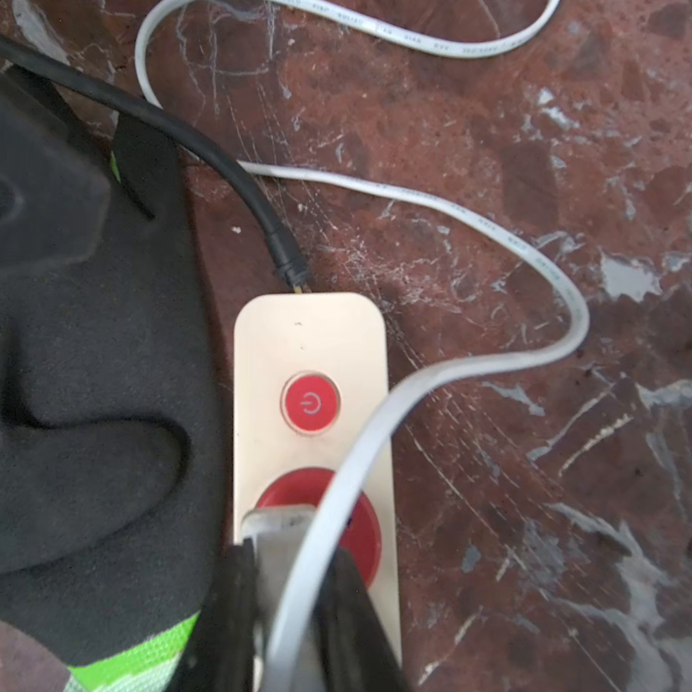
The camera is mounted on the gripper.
1. how wide would u say the red button located at (308, 401) is
Give it in inches. Answer in JSON.
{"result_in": 0.6}
2. Range to the red button located at (308, 401) in inches? Answer in JSON.
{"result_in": 5.0}
